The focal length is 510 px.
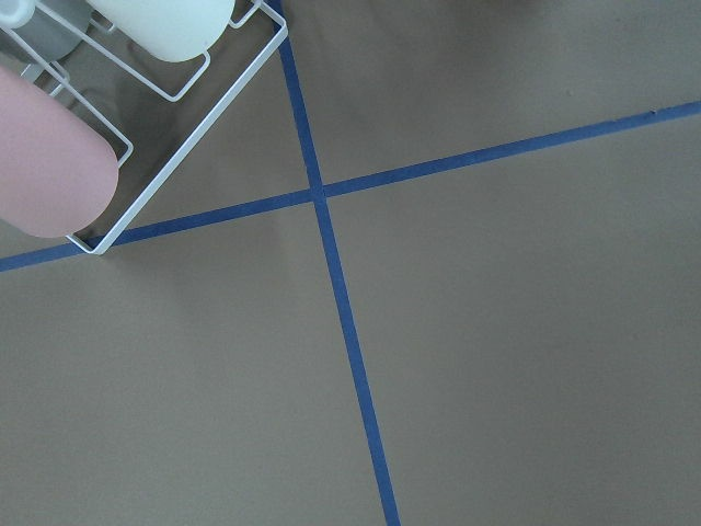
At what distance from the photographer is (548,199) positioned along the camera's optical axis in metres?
0.387

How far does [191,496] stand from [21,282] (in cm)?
20.4

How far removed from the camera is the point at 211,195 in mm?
386

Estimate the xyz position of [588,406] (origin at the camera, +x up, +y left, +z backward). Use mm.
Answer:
(-104, -177, -379)

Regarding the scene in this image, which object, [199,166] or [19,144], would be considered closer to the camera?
[19,144]

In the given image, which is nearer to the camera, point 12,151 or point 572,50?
point 12,151

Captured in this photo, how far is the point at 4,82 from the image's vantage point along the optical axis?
0.826ft

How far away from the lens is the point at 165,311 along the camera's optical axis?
1.250 ft

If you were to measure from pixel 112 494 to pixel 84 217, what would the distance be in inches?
8.19

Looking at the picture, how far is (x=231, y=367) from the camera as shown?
37.9cm

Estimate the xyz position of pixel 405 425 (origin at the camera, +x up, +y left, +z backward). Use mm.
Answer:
(-118, -41, -378)

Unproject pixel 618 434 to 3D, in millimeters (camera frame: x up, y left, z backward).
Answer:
(-125, -199, -378)

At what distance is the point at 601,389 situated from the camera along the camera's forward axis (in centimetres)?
38.0

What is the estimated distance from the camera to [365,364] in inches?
14.96

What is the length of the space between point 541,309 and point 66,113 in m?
0.342

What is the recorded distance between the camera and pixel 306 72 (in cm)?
39.1

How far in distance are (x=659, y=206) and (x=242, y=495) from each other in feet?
1.251

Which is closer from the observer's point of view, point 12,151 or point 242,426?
point 12,151

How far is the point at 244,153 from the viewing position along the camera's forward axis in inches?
15.25

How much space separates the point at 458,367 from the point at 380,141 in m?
0.180

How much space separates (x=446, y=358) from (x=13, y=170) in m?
0.298
